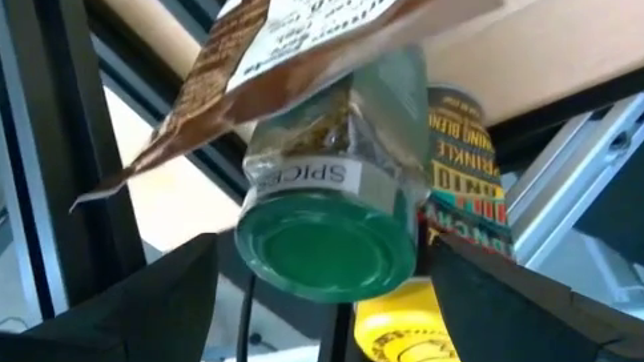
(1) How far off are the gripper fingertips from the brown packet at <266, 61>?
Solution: About 5 cm straight-line.
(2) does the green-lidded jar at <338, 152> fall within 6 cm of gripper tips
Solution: yes
